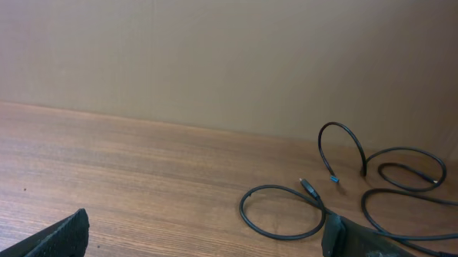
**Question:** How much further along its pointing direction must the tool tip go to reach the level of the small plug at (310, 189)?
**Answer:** 27.2 centimeters.

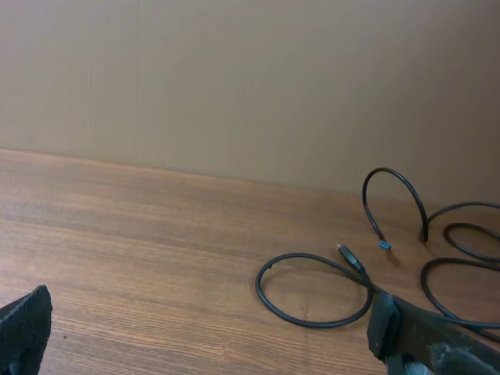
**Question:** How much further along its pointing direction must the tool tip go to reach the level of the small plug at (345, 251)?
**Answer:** 28.6 centimeters.

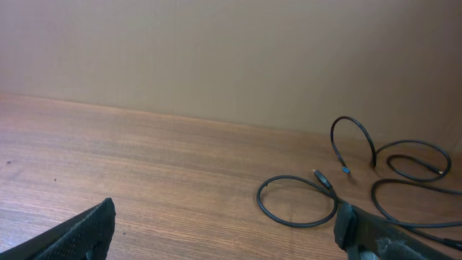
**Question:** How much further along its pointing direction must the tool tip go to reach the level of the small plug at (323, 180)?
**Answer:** 27.2 centimeters.

